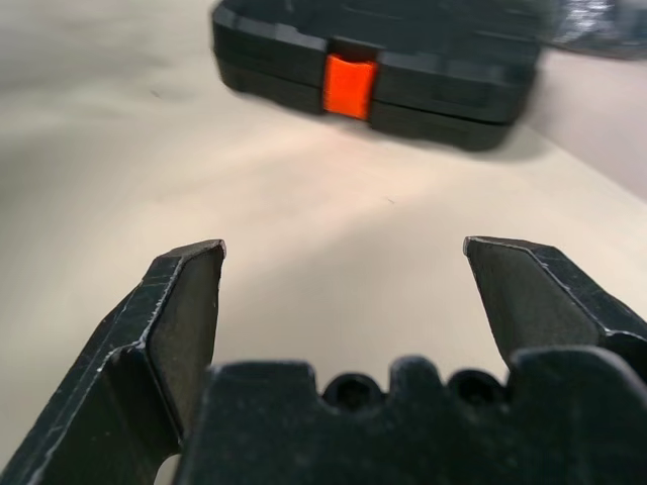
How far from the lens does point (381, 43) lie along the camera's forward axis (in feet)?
0.804

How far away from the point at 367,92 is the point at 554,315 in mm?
215

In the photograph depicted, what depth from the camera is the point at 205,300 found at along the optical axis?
85mm

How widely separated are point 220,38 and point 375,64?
0.109 meters

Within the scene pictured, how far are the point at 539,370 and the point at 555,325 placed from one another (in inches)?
0.84

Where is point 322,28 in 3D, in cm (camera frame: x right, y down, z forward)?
(0.3, -13.7, 25.6)

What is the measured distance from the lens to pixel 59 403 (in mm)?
52

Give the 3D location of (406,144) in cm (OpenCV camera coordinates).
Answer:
(6.0, -6.4, 26.8)

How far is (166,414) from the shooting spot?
0.063 metres

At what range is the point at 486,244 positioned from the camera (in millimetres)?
92

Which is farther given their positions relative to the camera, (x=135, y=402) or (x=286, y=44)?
(x=286, y=44)

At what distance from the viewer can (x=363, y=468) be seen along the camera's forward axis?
0.041m

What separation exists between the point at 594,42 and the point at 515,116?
21.9 cm

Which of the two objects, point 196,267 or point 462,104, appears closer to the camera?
point 196,267

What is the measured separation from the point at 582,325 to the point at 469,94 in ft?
0.692

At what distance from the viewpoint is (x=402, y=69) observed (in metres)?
0.239

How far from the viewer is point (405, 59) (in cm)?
23.9

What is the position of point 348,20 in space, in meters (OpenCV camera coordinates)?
(0.020, -0.147, 0.264)

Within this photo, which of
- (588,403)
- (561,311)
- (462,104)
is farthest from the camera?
(462,104)

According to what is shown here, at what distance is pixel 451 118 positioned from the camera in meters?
0.250

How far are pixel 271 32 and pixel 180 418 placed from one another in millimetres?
251

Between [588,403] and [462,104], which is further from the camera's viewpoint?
[462,104]

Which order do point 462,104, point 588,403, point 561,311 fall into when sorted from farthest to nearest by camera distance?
point 462,104, point 561,311, point 588,403
